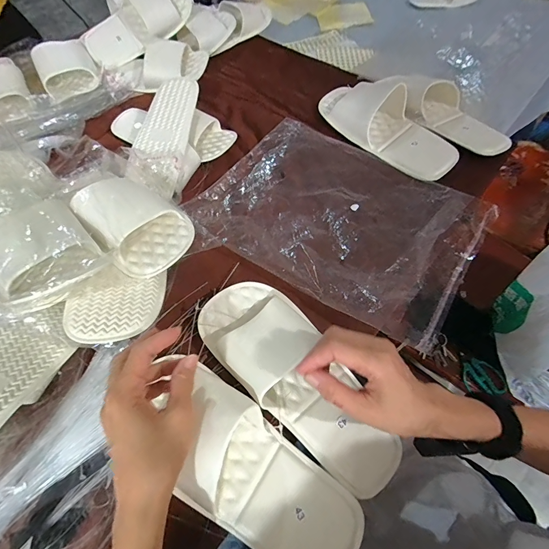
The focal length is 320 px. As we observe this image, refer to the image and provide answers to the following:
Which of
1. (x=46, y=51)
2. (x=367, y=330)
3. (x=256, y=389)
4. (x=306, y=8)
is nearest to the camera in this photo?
(x=256, y=389)

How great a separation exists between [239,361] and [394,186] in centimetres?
36.9

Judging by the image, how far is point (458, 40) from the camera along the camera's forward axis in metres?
0.826

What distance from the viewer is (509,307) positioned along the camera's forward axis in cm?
68.9

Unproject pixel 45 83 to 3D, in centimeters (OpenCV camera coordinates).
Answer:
(-45.1, -37.4, 63.2)

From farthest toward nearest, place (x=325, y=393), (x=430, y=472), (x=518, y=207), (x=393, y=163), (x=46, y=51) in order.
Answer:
(x=518, y=207) > (x=46, y=51) > (x=393, y=163) > (x=430, y=472) > (x=325, y=393)

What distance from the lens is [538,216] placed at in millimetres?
920

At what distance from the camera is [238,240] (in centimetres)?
45.4

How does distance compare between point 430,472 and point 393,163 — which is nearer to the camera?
point 430,472

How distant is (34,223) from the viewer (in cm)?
36.1

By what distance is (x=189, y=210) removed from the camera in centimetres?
48.0

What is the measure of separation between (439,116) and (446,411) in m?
0.520

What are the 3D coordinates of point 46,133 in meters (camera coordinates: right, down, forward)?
(-0.412, -0.253, 0.578)

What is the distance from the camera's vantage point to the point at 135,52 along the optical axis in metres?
0.679

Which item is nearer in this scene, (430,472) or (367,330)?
(367,330)

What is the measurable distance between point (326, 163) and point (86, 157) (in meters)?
0.403

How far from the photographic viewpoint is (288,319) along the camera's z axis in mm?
365

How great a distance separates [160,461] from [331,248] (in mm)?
322

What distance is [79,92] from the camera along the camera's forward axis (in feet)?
2.042

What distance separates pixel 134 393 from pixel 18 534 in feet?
0.688

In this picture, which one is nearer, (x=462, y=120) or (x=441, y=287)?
(x=441, y=287)

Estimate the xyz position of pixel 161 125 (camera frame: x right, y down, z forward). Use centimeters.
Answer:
(-18.3, -24.2, 52.2)

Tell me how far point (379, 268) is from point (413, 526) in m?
0.322
